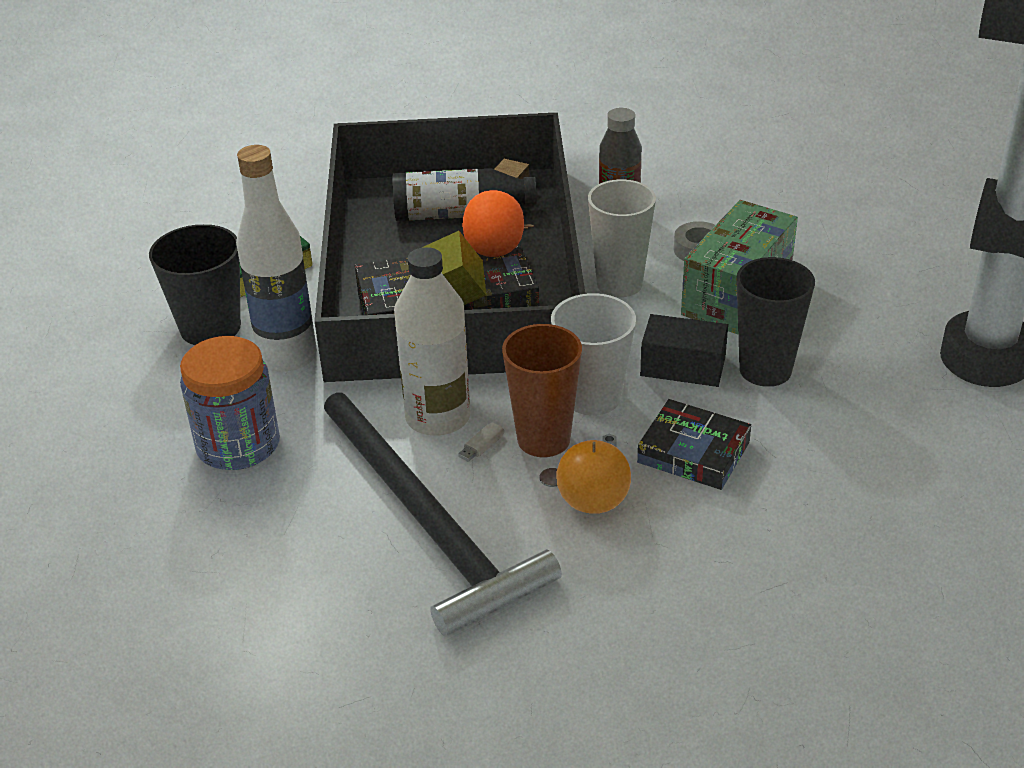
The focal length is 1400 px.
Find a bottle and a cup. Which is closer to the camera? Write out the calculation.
Bottle: pixel (452, 191), depth ≈ 155.7 cm
Cup: pixel (601, 357), depth ≈ 127.4 cm
Comparison: 127.4 < 155.7
Answer: cup
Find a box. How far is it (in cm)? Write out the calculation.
Position in the image: (728, 255)
Endpoints: (693, 318), (774, 210)
Apparent size = sqrt((774 - 693)^2 + (318 - 210)^2) = 135 px
Actual size ≈ 14.4 cm
Distance from the camera = focal length * actual size / apparent size = 1400 * 14.4 / 135 = 149.3 cm
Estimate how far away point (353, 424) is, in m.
1.293
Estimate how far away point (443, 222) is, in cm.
158.8
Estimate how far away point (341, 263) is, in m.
1.531
